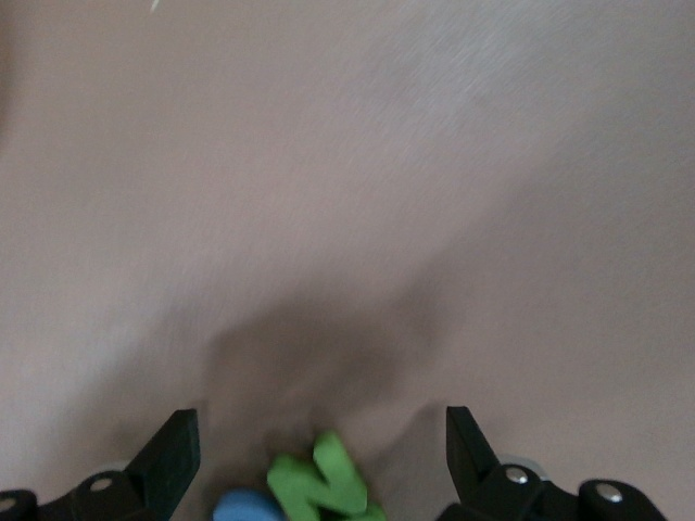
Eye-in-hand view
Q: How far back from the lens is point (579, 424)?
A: 163 millimetres
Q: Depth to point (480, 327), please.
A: 159 millimetres
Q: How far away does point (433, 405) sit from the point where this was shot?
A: 163 millimetres
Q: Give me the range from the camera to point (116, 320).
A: 162 millimetres
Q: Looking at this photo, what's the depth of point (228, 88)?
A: 151 millimetres
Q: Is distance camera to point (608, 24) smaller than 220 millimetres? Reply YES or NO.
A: YES
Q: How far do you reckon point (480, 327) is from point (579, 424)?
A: 56 millimetres
